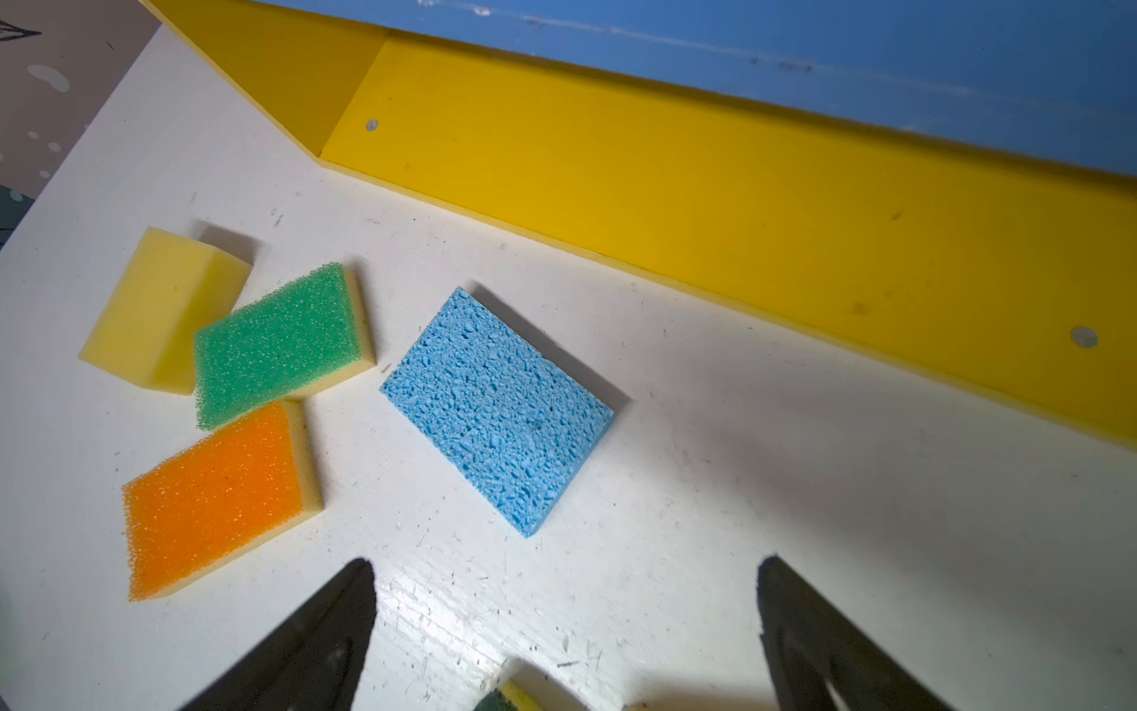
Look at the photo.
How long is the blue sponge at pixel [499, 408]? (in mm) 119 millimeters
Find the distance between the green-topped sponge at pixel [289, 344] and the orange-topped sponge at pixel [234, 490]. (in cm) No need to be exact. 9 centimeters
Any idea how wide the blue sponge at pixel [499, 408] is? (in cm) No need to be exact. 7 centimeters
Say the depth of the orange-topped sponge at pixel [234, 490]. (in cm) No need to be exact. 24 centimeters
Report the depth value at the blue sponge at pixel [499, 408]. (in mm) 222 millimeters
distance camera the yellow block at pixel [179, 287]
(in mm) 274 millimeters
